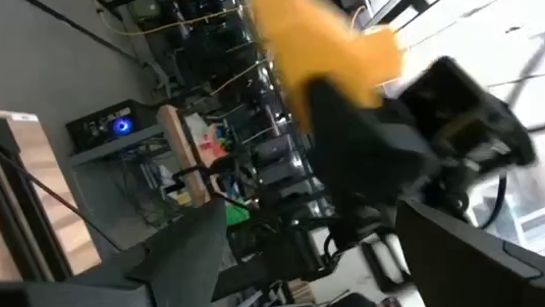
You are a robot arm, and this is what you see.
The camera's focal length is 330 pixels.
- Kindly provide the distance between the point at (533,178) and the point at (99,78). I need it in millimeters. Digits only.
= 3862
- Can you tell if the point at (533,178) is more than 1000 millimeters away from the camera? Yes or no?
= Yes.
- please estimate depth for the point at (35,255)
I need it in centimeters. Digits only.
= 51.1
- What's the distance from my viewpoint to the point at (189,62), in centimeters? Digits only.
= 419.7
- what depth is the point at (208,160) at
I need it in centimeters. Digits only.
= 201.1
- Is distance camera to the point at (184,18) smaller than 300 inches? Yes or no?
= Yes.
